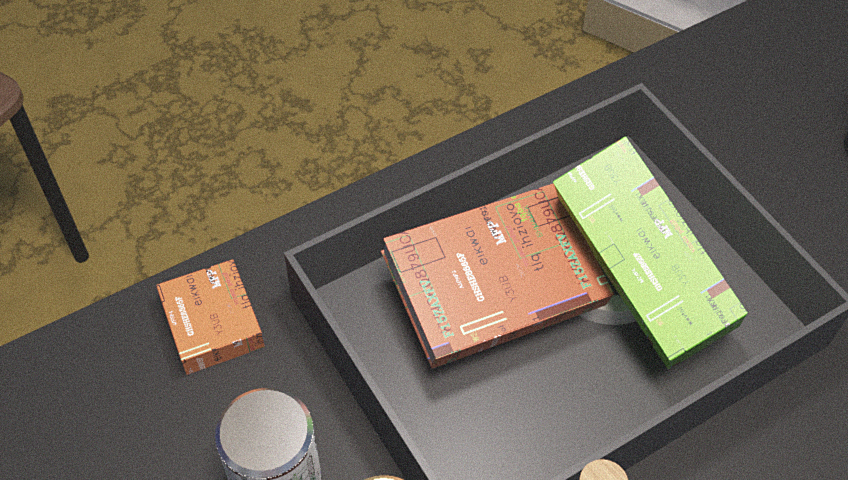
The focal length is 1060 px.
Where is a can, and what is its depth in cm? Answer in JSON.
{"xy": [267, 438], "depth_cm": 79.6}
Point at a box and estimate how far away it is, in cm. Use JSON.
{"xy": [210, 316], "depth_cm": 95.1}
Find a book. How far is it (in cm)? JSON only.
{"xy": [494, 274], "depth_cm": 93.2}
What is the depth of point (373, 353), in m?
0.959
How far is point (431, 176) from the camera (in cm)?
108.0
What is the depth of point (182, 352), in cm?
92.9
